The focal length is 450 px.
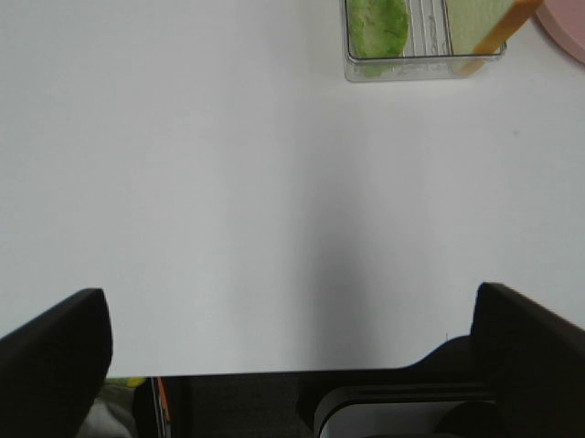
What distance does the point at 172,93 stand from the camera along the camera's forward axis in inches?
16.06

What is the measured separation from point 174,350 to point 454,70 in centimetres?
34.0

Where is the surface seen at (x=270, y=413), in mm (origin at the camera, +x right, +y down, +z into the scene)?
(-48, 506, 1067)

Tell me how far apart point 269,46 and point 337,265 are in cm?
21.1

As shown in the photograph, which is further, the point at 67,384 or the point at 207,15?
the point at 207,15

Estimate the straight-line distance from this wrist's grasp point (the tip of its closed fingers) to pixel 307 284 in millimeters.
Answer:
263

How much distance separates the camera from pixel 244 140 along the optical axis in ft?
1.318

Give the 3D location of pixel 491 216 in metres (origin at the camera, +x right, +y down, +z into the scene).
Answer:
(0.175, 0.016, 0.397)

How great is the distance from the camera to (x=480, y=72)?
0.423m

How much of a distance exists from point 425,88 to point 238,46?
7.00 inches

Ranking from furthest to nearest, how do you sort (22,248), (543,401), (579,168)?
(579,168)
(22,248)
(543,401)

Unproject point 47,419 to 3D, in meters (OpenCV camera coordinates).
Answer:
(-0.049, 0.045, 0.092)

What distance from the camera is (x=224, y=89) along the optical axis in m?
0.411

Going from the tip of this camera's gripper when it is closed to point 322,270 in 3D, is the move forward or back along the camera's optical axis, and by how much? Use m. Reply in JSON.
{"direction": "forward", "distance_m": 0.262}

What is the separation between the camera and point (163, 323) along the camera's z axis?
37.1cm

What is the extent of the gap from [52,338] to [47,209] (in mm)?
331

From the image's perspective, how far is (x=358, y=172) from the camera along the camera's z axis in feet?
1.313

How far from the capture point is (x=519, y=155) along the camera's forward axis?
40.8 cm

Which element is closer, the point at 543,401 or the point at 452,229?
the point at 543,401

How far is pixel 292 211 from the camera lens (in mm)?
391

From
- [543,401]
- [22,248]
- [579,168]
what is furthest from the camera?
[579,168]

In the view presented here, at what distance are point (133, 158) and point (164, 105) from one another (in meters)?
0.055

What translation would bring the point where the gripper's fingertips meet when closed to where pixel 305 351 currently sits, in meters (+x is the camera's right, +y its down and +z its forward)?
(0.013, 0.094, 0.250)

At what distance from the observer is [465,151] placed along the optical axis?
1.337ft

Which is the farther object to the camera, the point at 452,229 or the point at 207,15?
the point at 207,15

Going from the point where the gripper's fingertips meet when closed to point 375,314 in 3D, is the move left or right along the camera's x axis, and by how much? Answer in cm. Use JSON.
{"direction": "right", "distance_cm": 7.1}

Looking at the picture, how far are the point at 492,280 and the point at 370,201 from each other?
12.2 cm
